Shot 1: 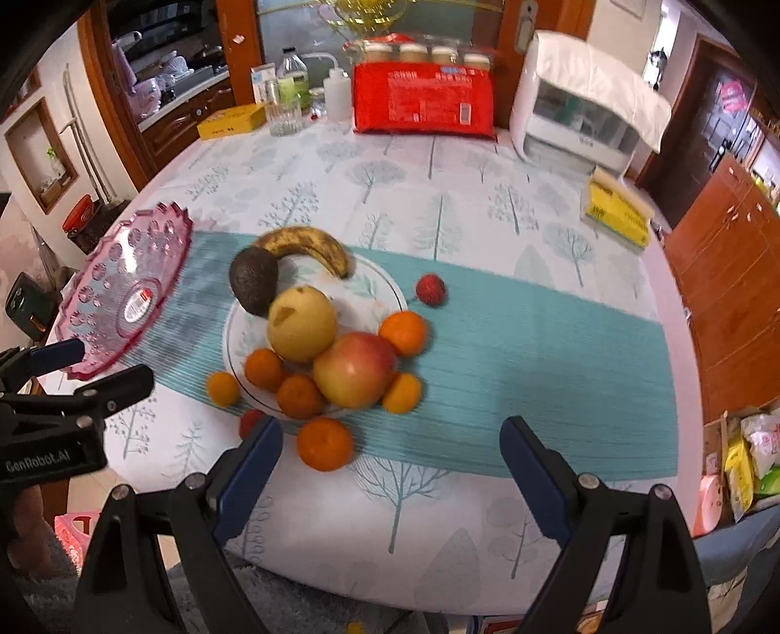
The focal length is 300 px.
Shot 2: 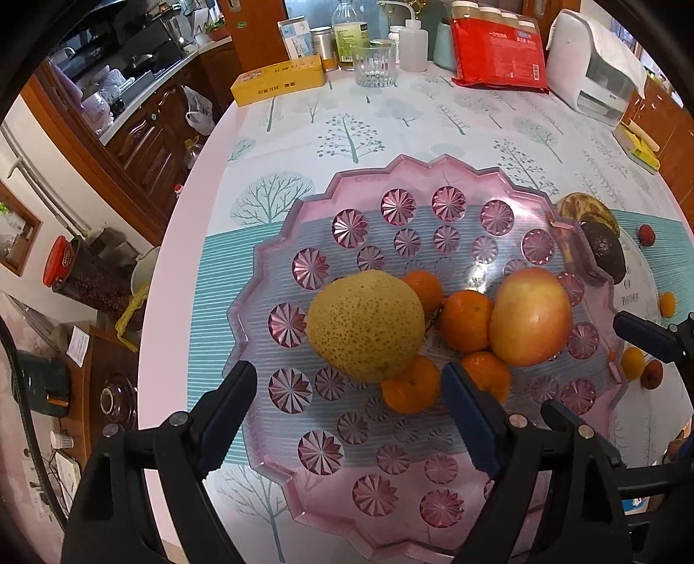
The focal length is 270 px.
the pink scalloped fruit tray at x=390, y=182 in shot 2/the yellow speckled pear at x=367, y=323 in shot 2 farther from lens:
The pink scalloped fruit tray.
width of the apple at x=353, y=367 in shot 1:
6.9 cm.
